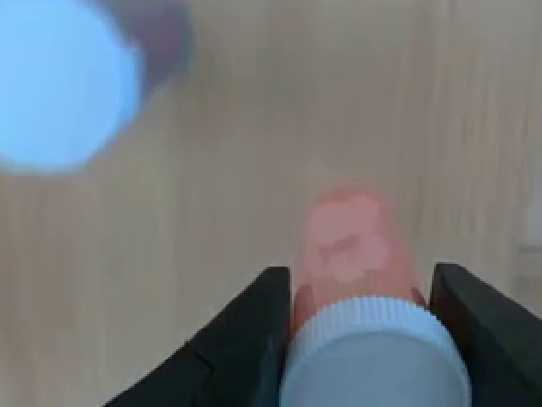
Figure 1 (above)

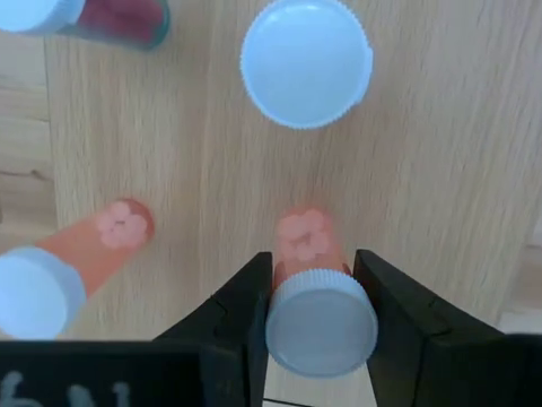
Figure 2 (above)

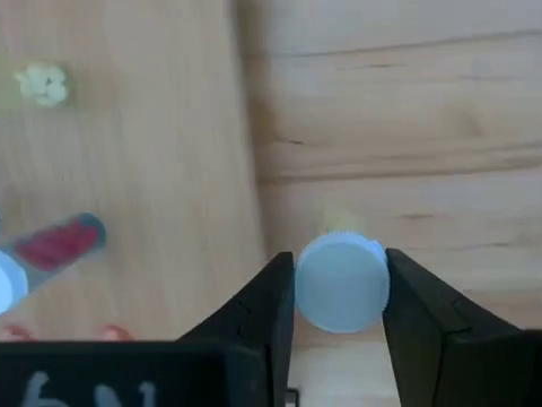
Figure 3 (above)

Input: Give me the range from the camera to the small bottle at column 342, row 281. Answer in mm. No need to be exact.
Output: 92 millimetres
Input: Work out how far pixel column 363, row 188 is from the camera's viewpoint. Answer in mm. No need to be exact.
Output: 218 millimetres
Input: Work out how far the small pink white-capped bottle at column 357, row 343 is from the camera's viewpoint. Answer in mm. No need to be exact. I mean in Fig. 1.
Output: 79 millimetres
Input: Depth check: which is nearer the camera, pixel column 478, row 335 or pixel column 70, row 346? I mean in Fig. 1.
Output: Pixel column 478, row 335
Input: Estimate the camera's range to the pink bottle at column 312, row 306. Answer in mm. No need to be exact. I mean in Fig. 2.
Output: 79 millimetres
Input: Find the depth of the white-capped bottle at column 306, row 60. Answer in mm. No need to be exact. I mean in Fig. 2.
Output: 73 millimetres
